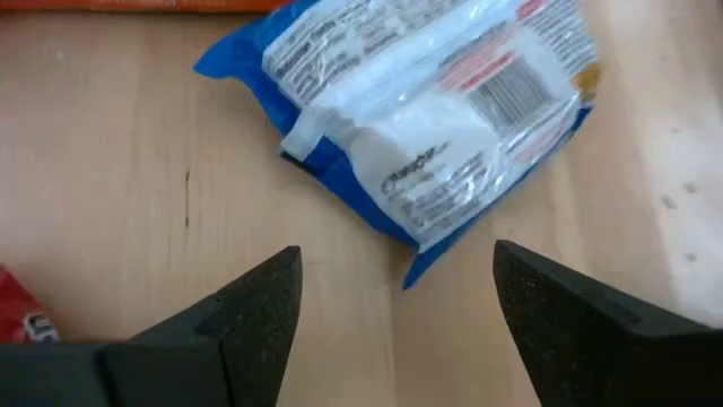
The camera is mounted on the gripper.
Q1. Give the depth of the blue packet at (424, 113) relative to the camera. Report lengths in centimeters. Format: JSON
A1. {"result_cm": 12.3}

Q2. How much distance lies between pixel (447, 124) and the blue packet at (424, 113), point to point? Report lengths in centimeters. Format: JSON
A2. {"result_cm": 0.9}

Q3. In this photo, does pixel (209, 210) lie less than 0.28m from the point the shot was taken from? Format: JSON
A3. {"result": true}

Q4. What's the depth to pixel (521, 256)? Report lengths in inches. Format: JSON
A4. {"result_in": 3.6}

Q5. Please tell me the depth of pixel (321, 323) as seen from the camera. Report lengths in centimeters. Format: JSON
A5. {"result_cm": 12.5}

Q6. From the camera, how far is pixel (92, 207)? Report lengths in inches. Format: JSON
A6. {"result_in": 4.6}

